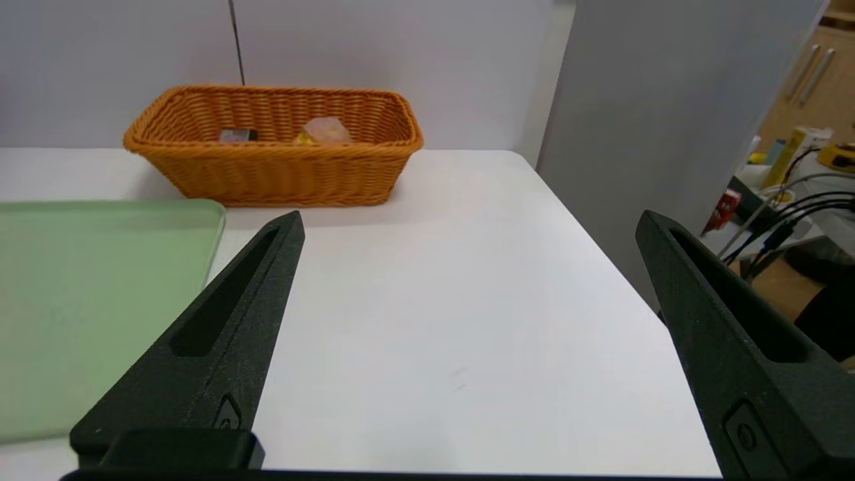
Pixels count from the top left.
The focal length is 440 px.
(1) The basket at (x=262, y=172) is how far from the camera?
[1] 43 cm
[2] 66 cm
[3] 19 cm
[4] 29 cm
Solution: 1
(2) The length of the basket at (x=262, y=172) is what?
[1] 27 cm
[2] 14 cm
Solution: 1
